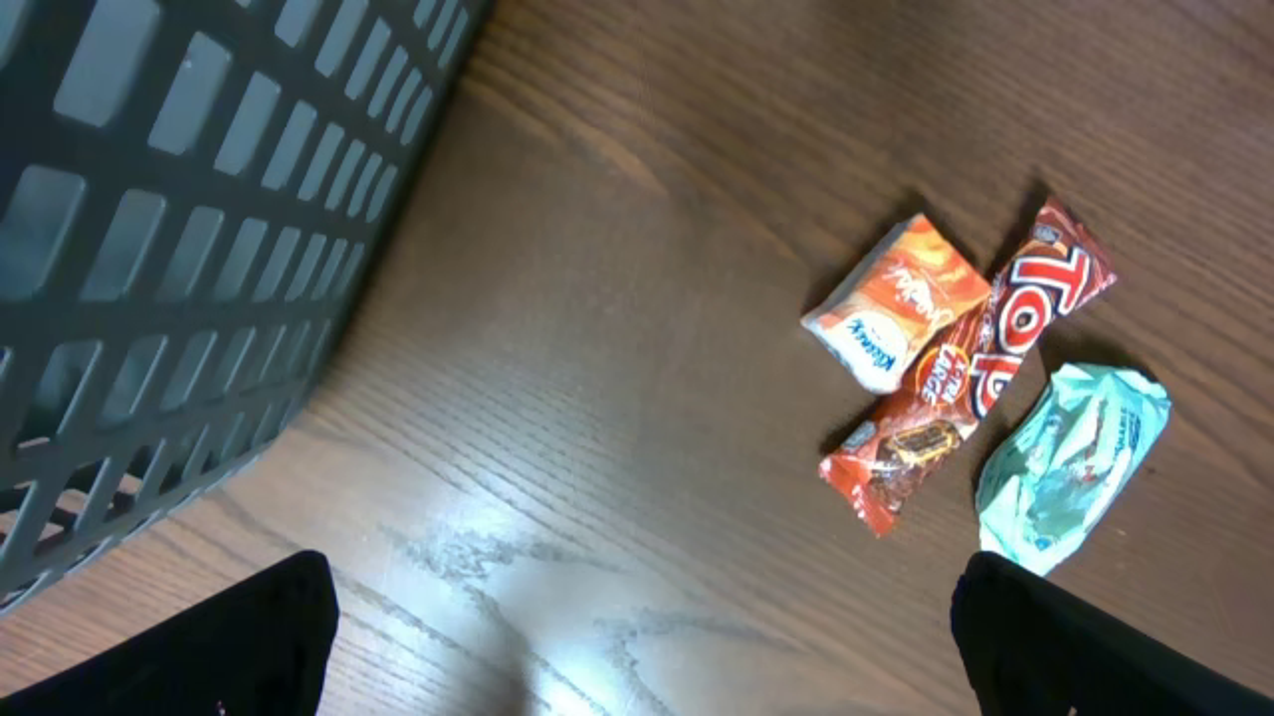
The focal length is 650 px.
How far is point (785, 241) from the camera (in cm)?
32.9
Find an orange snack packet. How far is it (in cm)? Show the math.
Position in the image: (912, 287)
Opposite edges: (842, 361), (955, 249)
Size in pixels = sqrt((955 - 842)^2 + (361 - 249)^2) = 159 px
Physical size: about 7.4 cm
Distance = focal length * physical size / size in pixels = 650 * 7.4 / 159 = 30.3 cm
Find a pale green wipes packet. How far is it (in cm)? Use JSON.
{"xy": [1060, 470], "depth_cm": 30.5}
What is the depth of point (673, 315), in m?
0.330
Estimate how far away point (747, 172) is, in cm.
32.7
